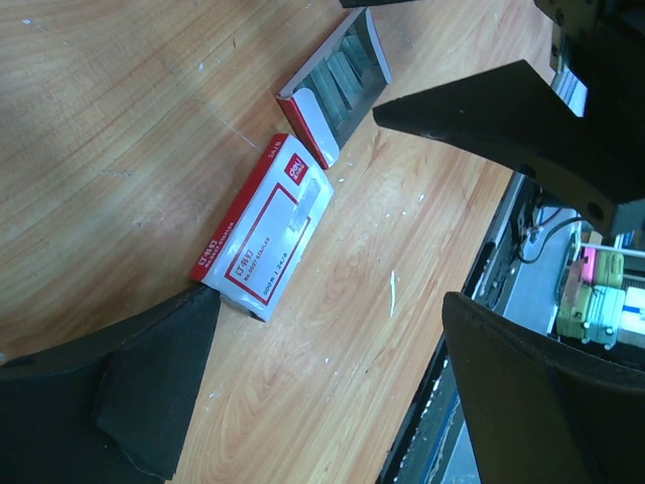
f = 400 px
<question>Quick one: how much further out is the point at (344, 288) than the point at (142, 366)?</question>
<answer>13.2 centimeters.</answer>
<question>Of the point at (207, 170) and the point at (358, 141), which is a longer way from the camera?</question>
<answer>The point at (358, 141).</answer>
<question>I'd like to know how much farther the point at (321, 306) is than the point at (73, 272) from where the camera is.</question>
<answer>9.7 centimeters.</answer>
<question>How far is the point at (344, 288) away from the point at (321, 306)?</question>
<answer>2.0 centimeters.</answer>
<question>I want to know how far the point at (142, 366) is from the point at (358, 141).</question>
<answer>16.0 centimeters.</answer>
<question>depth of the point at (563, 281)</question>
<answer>93.1 centimeters.</answer>
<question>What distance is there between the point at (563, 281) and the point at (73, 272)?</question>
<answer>103.9 centimeters.</answer>
